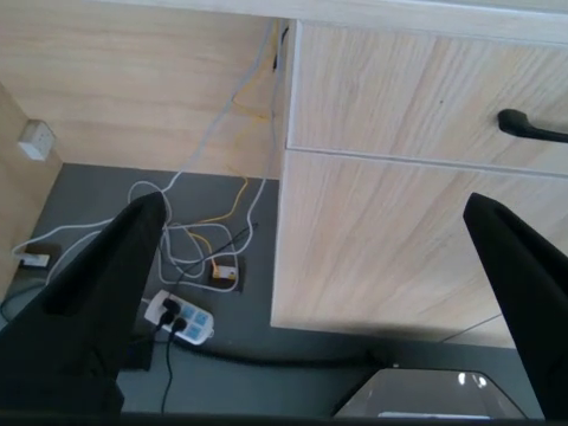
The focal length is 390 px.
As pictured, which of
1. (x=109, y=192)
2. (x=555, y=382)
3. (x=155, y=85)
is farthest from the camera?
(x=109, y=192)

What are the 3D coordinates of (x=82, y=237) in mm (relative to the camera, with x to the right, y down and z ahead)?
(-532, 65, 1058)

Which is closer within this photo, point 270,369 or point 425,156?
point 425,156

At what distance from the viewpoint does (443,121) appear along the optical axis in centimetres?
29.8

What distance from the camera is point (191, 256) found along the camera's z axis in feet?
3.410

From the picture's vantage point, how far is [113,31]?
783 millimetres

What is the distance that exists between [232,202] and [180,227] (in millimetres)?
155

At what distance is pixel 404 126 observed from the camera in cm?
30.5

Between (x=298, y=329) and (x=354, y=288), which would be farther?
(x=298, y=329)

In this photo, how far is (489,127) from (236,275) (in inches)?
31.84

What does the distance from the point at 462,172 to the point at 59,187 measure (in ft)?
3.563

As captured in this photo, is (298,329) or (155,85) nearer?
(155,85)

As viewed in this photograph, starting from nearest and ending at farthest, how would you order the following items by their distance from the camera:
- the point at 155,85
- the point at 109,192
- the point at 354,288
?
the point at 354,288
the point at 155,85
the point at 109,192

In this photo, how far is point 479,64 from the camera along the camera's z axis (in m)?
0.249

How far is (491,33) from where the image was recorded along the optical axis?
0.231m

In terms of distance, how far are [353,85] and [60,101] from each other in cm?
90.3

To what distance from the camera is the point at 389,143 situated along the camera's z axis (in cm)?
32.7

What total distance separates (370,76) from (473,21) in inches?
2.60

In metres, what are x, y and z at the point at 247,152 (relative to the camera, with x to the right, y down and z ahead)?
(-0.092, -0.158, 1.040)

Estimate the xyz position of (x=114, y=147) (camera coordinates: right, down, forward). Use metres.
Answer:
(-0.453, -0.175, 1.072)

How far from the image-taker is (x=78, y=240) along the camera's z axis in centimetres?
105.5

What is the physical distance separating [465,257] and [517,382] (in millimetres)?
649

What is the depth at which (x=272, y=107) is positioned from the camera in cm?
91.5
